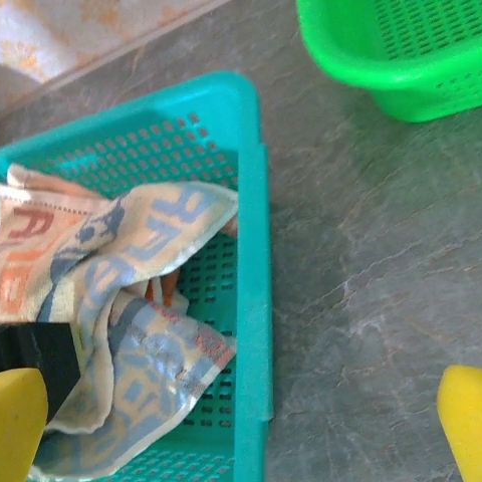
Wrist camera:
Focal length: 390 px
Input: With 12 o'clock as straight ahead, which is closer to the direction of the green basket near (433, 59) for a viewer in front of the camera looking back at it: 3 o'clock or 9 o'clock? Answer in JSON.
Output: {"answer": "9 o'clock"}
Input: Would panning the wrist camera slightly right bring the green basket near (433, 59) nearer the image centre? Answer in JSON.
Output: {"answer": "yes"}
